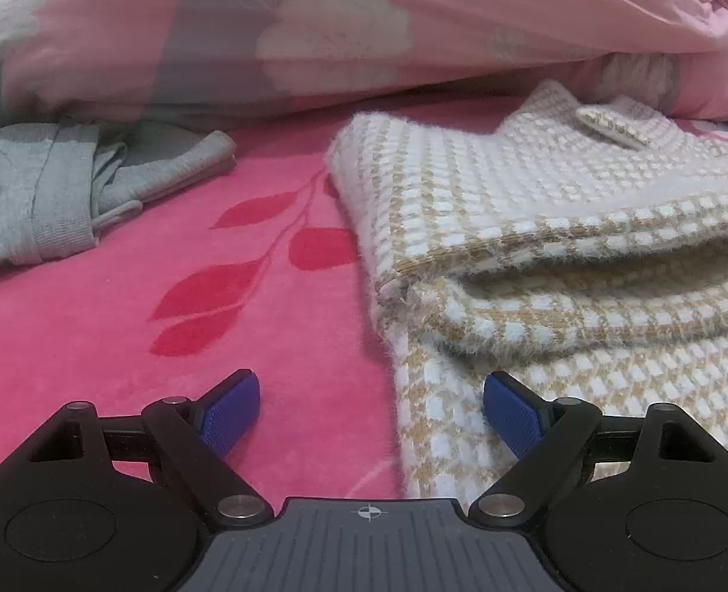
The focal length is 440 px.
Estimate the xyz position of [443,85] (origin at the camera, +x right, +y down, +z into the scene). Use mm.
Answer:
(77, -204, 387)

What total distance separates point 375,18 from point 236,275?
0.211 meters

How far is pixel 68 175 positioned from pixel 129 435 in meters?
0.266

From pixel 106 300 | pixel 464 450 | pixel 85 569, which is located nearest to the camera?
pixel 85 569

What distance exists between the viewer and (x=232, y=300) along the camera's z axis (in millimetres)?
196

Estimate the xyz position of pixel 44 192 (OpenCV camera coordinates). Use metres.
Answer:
(-0.220, -0.067, 0.238)

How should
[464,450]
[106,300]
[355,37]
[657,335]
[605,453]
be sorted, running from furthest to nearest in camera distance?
[355,37], [106,300], [657,335], [464,450], [605,453]

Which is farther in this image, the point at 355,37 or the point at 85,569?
the point at 355,37

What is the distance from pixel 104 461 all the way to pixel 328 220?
0.652 ft

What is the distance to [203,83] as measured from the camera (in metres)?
0.303

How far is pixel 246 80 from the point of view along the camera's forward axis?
0.307 meters

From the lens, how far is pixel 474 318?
133 mm

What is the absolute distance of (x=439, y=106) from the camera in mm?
376

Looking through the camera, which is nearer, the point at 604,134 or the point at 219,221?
the point at 219,221

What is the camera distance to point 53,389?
14.8 cm

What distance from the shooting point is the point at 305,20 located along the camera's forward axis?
10.52 inches

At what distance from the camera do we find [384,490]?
0.404 feet

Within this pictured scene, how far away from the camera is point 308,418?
14.5cm

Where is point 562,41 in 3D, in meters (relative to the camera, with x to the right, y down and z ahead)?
(0.172, -0.219, 0.307)

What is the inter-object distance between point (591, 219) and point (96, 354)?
0.662 ft

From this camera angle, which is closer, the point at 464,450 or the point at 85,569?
the point at 85,569

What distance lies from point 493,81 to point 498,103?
0.023 m

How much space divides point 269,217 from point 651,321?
0.688 feet
